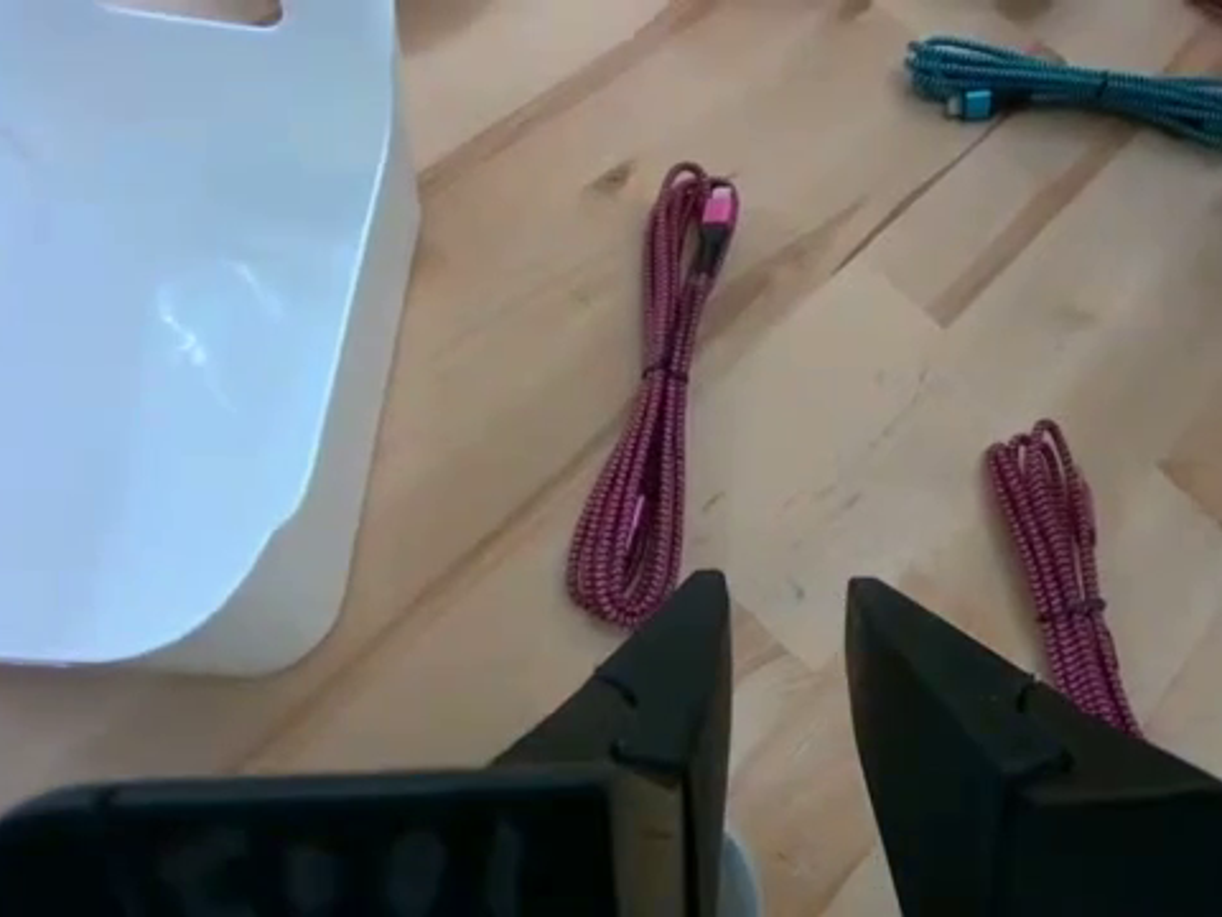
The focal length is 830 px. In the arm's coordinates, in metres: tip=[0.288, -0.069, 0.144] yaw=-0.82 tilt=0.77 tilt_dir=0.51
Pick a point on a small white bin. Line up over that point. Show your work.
Small white bin: pixel (164, 215)
Going straight down, the gripper lands at: (648, 718)
Gap right in the picture: about -0.167 m
Gap up in the picture: about 0.157 m
Picture right, in the arm's axes = (cos(yaw), sin(yaw)) = (cos(-0.82), sin(-0.82)) = (0.682, -0.731)
Picture up, in the arm's axes = (-sin(yaw), cos(yaw)) = (0.731, 0.682)
Move = gap right * picture right + gap up * picture up = -0.167 * (0.682, -0.731) + 0.157 * (0.731, 0.682) = (0.001, 0.229) m
Target = tip + move = (0.288, -0.069) + (0.001, 0.229) = (0.289, 0.160) m
Distance to move = sqrt(0.001^2 + 0.229^2) = 0.229 m
Lined up already (within 0.02 m)? 0.229 >= 0.02, so no
